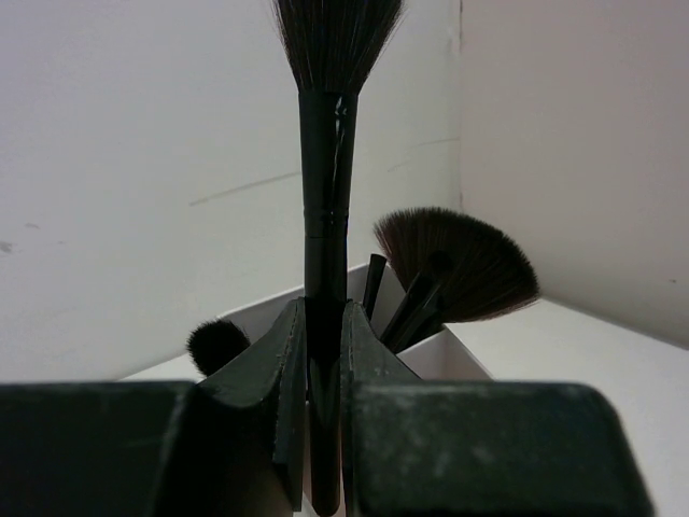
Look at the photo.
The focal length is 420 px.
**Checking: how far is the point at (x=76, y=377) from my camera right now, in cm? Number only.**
34

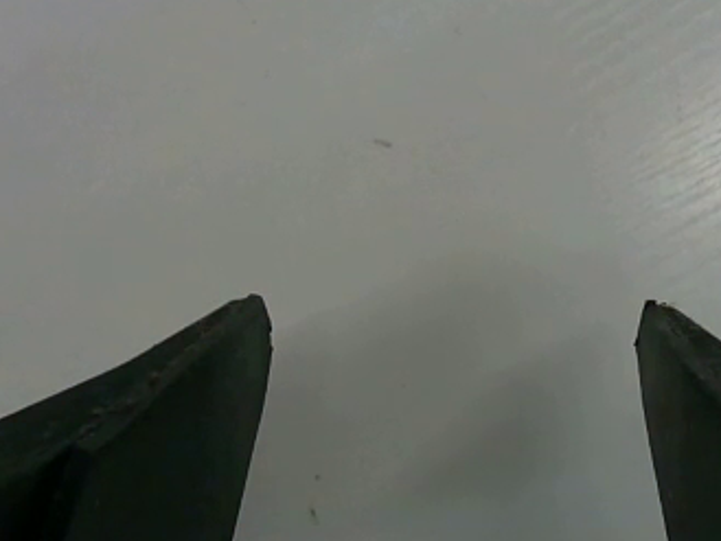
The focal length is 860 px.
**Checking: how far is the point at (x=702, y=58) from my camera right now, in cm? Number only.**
19

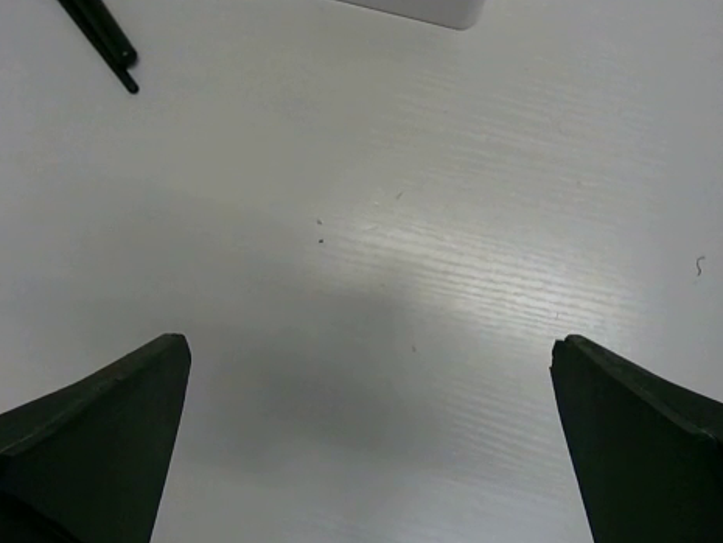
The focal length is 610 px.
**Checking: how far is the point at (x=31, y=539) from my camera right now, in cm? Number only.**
8

